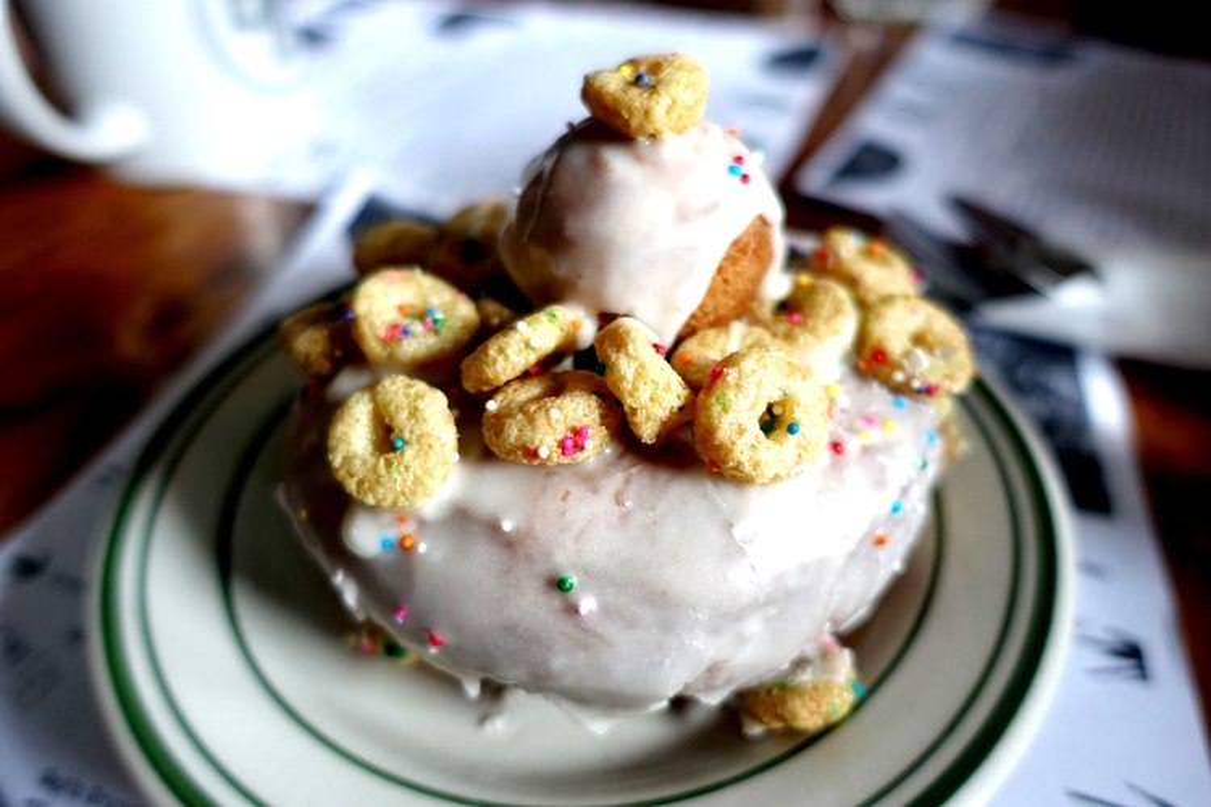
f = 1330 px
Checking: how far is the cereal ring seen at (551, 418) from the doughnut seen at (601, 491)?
1.3 cm

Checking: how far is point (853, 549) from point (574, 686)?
4.3 cm

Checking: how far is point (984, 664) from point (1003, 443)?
4.6 cm

